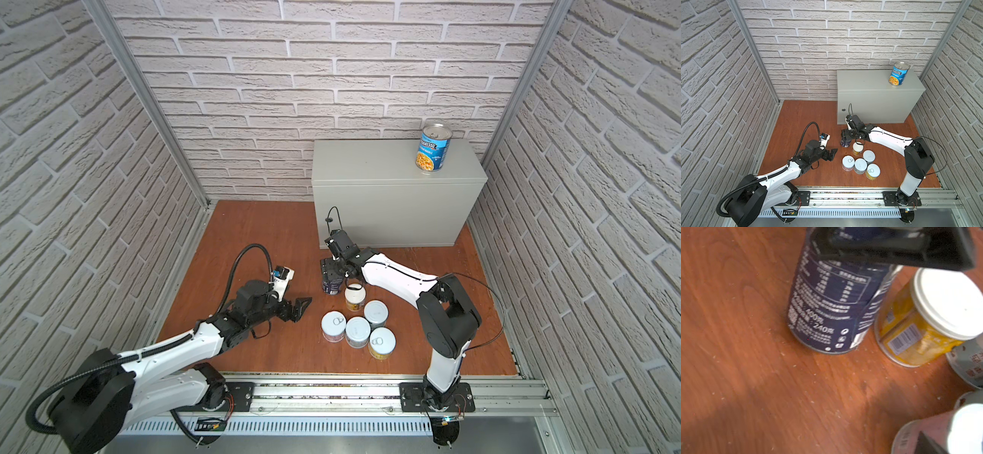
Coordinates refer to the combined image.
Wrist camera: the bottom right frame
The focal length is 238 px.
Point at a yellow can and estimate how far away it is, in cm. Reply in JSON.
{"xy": [920, 318], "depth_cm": 18.9}
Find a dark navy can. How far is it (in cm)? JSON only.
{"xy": [832, 300], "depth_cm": 16.0}
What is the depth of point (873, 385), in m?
0.22
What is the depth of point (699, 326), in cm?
21.1
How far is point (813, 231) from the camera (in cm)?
14.0
